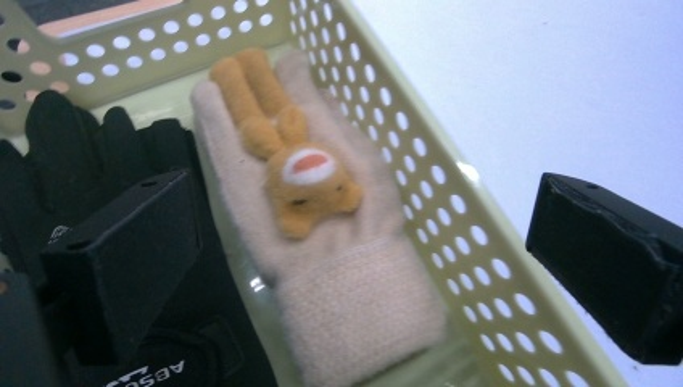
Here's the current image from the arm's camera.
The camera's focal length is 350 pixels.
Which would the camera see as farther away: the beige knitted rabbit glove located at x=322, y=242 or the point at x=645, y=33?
the point at x=645, y=33
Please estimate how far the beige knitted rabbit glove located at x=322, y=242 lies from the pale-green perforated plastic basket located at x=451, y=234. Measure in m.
about 0.059 metres
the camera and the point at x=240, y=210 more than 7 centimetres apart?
yep
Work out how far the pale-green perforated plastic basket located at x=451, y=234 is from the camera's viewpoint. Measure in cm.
about 15.9 centimetres
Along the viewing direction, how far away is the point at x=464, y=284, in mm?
about 166 millimetres
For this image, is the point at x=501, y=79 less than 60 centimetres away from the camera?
yep
